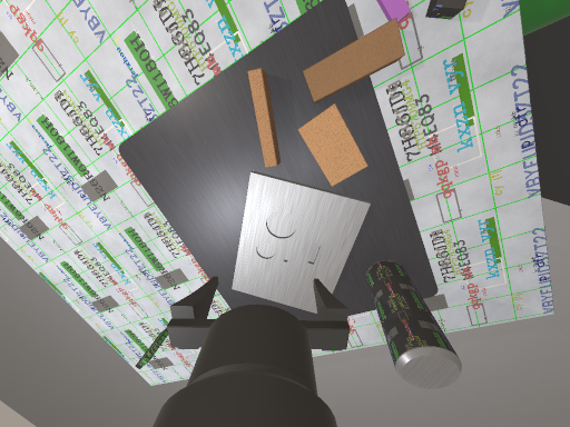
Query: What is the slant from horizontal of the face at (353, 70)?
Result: approx. 0 degrees
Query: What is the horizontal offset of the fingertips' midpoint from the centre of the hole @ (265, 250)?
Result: approx. 7 cm
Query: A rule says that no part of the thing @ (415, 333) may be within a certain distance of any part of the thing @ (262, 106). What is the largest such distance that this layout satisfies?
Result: approx. 19 cm
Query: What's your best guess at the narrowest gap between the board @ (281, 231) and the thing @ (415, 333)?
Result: approx. 3 cm
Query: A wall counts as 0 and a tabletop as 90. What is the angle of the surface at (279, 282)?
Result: approx. 90 degrees
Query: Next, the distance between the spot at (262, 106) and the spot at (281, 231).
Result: approx. 16 cm
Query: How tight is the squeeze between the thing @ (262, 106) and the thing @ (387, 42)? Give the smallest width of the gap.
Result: approx. 4 cm
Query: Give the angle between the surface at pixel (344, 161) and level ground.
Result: approx. 0 degrees
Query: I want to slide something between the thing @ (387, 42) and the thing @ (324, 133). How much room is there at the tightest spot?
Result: approx. 1 cm
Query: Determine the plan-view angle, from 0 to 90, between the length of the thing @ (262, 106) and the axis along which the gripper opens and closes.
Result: approx. 79 degrees
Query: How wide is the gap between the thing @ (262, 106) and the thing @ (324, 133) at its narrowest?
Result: approx. 3 cm
